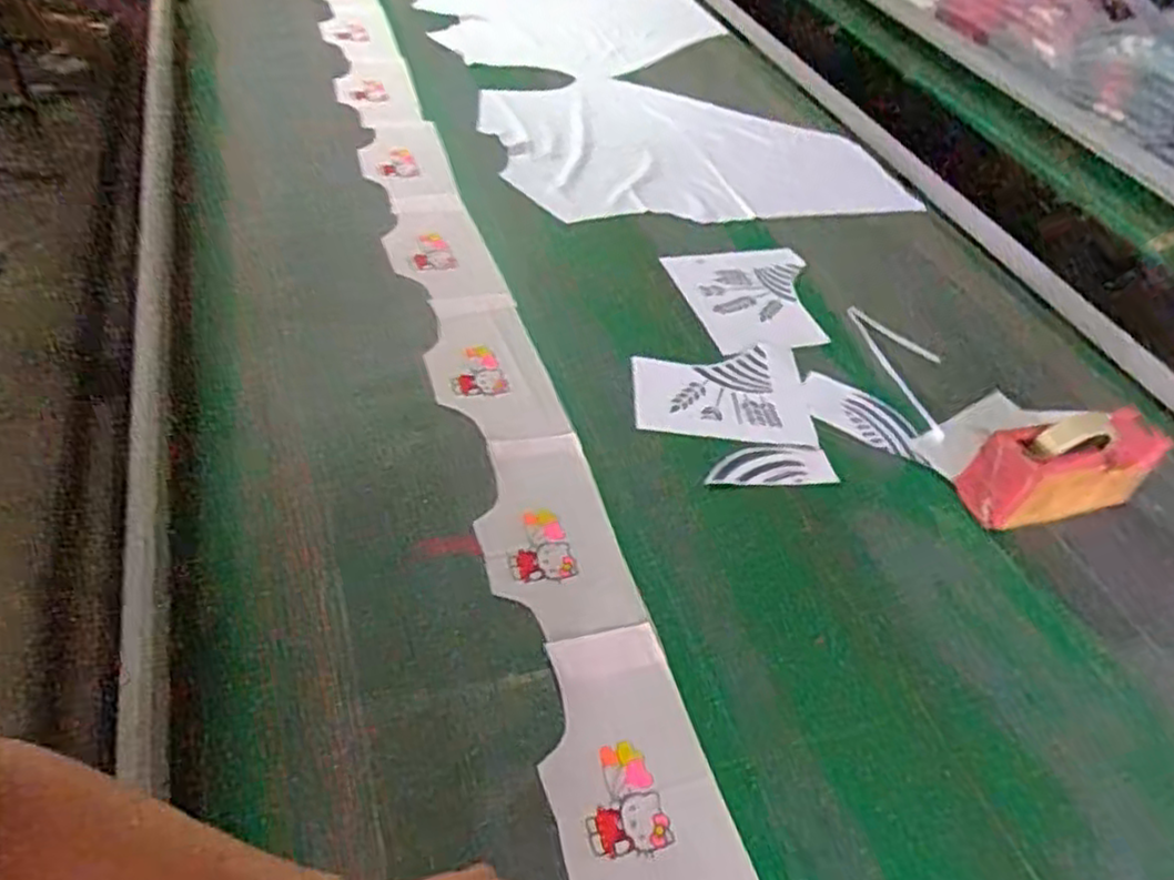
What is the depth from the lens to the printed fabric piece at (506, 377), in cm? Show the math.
Edges: (454, 300), (517, 440)
Physical size parallel to the image plane ≈ 18.6 cm
Size in pixels = sqrt((517 - 454)^2 + (440 - 300)^2) = 154 px
Focal length ≈ 780 px
Distance from the camera = focal length * physical size / size in pixels = 780 * 18.6 / 154 = 94.2 cm
